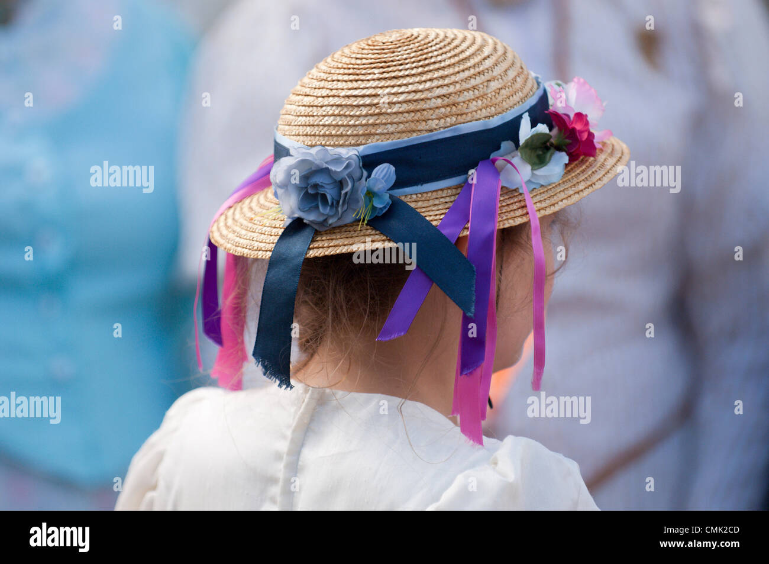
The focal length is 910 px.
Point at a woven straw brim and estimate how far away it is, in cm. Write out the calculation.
Position in the image: (549, 199)
Edge pixels: (210, 238), (626, 161)
Apparent size = sqrt((626 - 210)**2 + (238 - 161)**2) = 423 px
Physical size ~ 29.4 cm
Distance = focal length * physical size / apparent size = 910 * 29.4 / 423 = 63.2 cm
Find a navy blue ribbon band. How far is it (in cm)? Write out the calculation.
Position in the image: (448, 151)
Edge pixels: (277, 158), (551, 123)
Apparent size = sqrt((551 - 277)**2 + (158 - 123)**2) = 276 px
Physical size ~ 18.4 cm
Distance = focal length * physical size / apparent size = 910 * 18.4 / 276 = 60.7 cm
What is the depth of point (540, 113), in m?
0.649
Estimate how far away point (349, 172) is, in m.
0.587
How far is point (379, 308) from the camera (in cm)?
60.7
